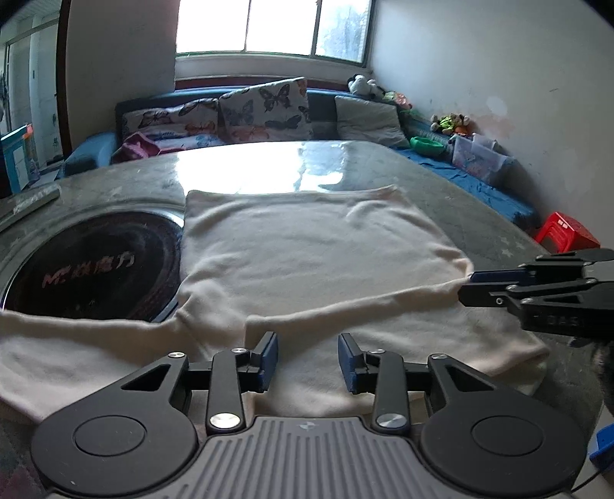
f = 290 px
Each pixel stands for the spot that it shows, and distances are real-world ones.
Question: How distant is the point at [132, 286] from the point at [107, 180]?
Answer: 30.0 cm

Question: Give me the depth of the point at [368, 175].
Answer: 46.2 cm

Question: Relative to the camera, is the point at [107, 180] farther off than the point at [319, 276]? Answer yes or no.
Answer: yes

Question: Is it the point at [429, 73] or the point at [163, 108] that's farther from the camera?
Answer: the point at [429, 73]

Question: The point at [319, 276] from the point at [429, 73], distance?
Answer: 269.3 cm

Question: How long would a straight line from the point at [368, 175] to the point at [163, 108] be?
Answer: 160.0 cm

